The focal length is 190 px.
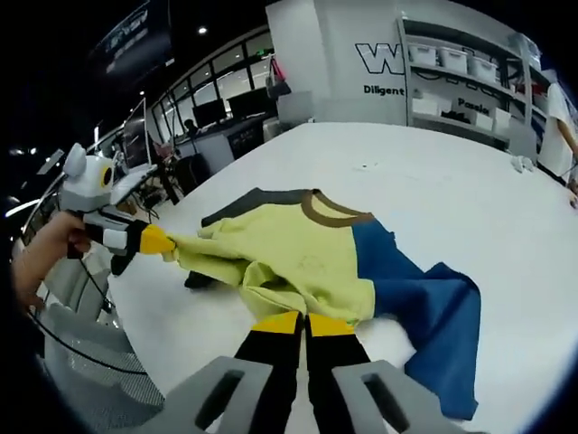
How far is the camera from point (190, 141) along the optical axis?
2058 millimetres

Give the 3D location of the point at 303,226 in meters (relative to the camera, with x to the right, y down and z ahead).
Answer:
(0.007, 0.001, 0.295)

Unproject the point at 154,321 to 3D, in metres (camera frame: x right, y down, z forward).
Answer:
(-0.230, 0.151, 0.210)

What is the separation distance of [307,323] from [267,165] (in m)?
0.53

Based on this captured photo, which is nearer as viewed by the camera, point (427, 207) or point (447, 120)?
point (427, 207)

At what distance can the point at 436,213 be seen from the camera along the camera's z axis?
276 mm

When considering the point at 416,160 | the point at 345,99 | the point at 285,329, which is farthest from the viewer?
the point at 345,99

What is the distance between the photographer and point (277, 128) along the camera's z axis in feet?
7.01

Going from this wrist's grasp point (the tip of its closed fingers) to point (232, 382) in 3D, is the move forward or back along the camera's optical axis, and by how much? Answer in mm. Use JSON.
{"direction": "back", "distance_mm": 81}

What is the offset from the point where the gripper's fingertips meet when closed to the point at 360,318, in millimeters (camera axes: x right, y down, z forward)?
(48, 34, 35)

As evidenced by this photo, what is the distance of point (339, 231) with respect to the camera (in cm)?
27.7

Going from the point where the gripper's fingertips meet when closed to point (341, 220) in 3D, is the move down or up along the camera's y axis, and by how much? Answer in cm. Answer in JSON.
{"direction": "up", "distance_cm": 6.5}

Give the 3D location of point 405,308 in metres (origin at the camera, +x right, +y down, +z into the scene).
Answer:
(0.110, 0.086, 0.163)

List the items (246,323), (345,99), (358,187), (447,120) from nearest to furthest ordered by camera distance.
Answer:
(246,323)
(358,187)
(345,99)
(447,120)

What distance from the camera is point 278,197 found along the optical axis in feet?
1.26

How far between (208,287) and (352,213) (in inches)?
10.04

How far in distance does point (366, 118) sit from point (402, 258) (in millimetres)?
1000

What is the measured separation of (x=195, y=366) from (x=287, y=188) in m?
0.38

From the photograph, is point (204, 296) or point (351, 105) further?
point (351, 105)

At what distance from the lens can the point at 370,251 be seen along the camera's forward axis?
0.776 ft

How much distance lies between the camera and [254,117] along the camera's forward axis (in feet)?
6.83

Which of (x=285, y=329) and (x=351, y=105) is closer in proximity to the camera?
(x=285, y=329)

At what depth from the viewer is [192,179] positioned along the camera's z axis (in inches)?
83.19

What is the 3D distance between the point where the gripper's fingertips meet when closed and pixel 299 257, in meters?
0.12

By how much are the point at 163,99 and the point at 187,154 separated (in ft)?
14.05

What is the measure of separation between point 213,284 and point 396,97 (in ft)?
8.82

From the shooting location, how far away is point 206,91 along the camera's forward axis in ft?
10.88
